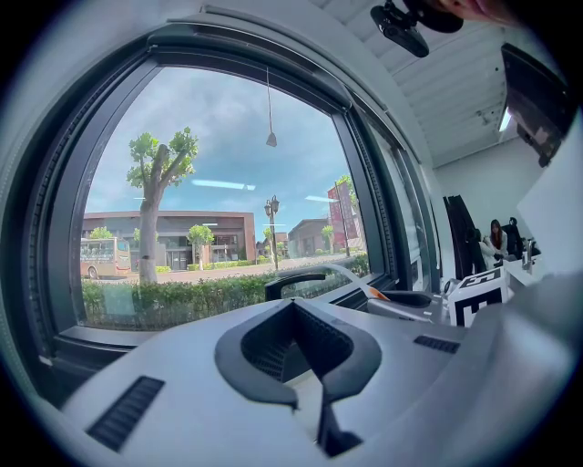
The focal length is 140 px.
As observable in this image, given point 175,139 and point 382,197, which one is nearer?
point 175,139

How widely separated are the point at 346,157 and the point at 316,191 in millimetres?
273

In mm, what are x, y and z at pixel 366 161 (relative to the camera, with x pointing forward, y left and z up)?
(448, -287, 270)

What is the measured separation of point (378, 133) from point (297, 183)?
189.0cm

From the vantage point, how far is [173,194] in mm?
220

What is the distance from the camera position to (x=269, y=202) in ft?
1.045

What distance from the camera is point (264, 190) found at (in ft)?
1.044

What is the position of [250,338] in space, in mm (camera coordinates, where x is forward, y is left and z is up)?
(61, 22, -56)

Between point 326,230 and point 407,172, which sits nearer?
point 326,230

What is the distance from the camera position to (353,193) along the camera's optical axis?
48.9 cm

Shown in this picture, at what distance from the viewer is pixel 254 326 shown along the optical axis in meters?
0.067

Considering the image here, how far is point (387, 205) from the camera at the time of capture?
0.419 m

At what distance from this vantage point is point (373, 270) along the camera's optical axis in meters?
0.434

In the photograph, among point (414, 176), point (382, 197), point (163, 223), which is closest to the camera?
point (163, 223)

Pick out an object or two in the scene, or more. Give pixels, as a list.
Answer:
- glass (210, 173)

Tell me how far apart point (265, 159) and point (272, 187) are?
83mm

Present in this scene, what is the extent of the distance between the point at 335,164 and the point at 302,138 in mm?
157

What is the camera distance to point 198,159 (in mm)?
245
